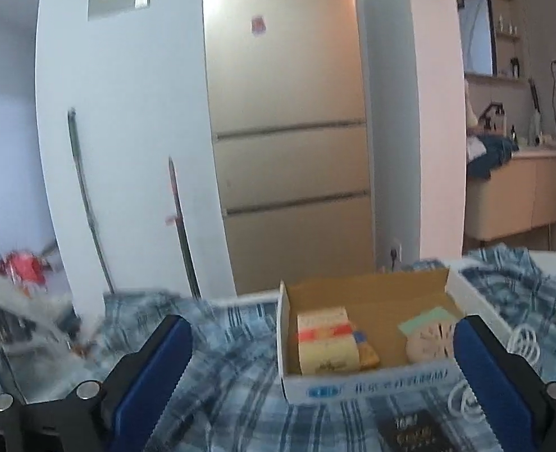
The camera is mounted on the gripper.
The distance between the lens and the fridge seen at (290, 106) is 107.6 centimeters.
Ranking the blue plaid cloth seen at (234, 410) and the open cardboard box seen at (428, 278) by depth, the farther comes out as the open cardboard box.
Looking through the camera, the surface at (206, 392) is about 30.5 centimeters away.
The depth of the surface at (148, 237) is 164.3 centimeters.
